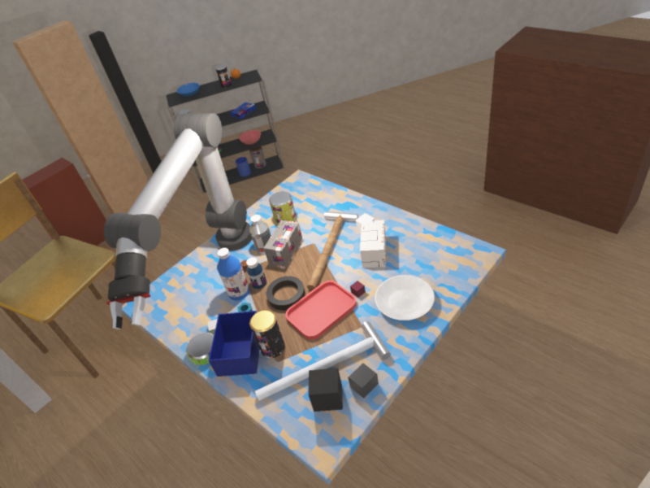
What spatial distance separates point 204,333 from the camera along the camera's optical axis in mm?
1339

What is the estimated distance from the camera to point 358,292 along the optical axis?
54.42 inches

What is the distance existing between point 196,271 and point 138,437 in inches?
39.19

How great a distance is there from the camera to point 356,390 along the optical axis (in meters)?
1.176

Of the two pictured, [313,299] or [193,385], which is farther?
[193,385]

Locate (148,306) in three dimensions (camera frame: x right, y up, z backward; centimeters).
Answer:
(-53.3, -18.8, -149.6)

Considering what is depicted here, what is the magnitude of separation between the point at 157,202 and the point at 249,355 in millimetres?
453

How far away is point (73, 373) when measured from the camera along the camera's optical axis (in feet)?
7.943

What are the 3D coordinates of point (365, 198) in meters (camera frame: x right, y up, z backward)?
(0.139, 0.156, -1.714)

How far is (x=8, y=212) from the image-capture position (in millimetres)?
2230

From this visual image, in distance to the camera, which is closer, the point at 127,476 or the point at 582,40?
the point at 127,476

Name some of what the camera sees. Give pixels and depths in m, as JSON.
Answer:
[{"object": "box", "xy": [373, 244], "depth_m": 1.437}, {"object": "bottle", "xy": [232, 276], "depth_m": 1.390}, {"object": "can", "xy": [267, 334], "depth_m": 1.219}, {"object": "plate", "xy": [405, 297], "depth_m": 1.366}]

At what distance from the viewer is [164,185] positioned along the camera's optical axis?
1.278 meters

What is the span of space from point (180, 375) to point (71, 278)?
66.1cm

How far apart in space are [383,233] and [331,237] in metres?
0.182

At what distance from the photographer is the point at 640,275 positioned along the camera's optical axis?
2.337 m

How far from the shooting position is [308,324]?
4.427 ft

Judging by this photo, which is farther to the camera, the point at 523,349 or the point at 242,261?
the point at 523,349
